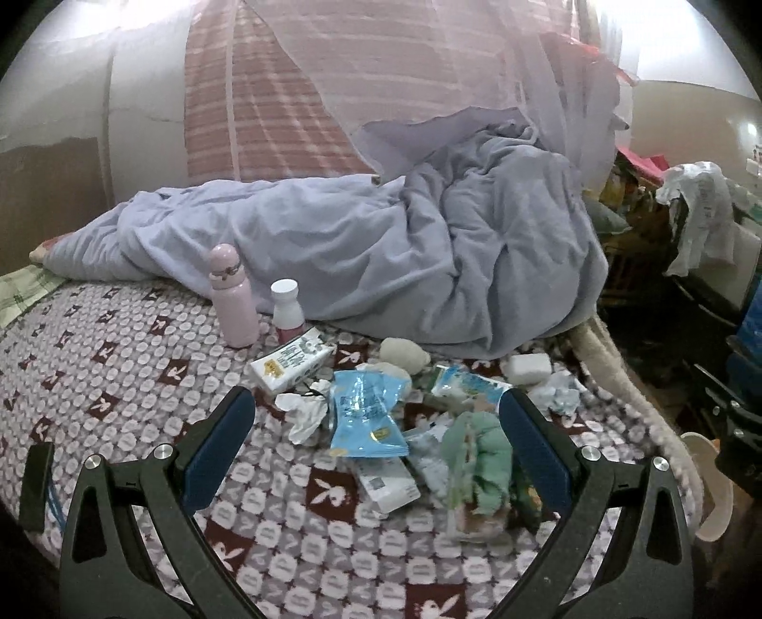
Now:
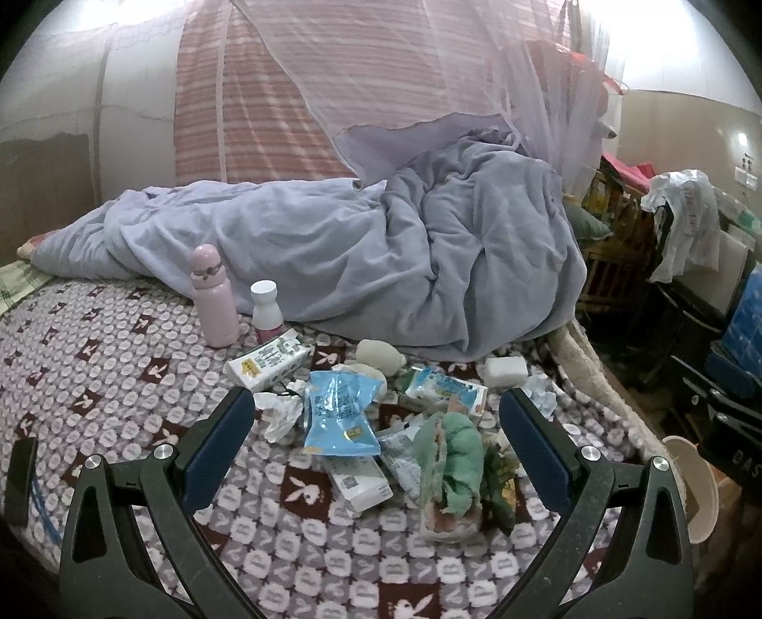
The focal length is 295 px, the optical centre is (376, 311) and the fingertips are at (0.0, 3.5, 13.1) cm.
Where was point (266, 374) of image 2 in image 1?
[289, 374]
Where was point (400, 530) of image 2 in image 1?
[427, 530]
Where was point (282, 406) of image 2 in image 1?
[306, 407]
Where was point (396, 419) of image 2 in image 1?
[422, 418]
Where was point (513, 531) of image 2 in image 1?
[538, 530]
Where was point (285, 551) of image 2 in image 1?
[311, 554]
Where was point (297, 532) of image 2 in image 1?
[323, 535]
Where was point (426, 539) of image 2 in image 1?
[452, 539]
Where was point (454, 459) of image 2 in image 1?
[483, 459]
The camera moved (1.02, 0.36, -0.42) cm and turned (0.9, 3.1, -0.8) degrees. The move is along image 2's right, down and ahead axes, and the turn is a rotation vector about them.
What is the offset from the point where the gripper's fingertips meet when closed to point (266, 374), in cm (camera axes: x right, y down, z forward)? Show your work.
Match in image 1: (289, 374)
Lens distortion: small
Corrected for the turn = (289, 374) rotated by (-0.9, -3.1, 0.8) degrees = (270, 379)
Parallax in y = 379 − 374 = 5 px, too small to triangulate
Estimated depth ≈ 35.1 cm
Right of the camera ≈ -14.0 cm
Down from the camera ≈ 8.0 cm
Offset = (right, down, depth) − fingertips = (-14.0, 8.0, 35.1) − (0.0, 3.5, 13.1) = (-14.0, 4.5, 22.0) cm
Is that point where the fingertips would close? no
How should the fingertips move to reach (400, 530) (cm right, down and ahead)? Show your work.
Match in image 1: (427, 530)
Lens distortion: too large to triangulate
Estimated depth ≈ 21.6 cm
Right of the camera ≈ 2.2 cm
Down from the camera ≈ 20.2 cm
Offset = (right, down, depth) − fingertips = (2.2, 20.2, 21.6) − (0.0, 3.5, 13.1) = (2.2, 16.7, 8.5) cm
Is that point where the fingertips would close? no
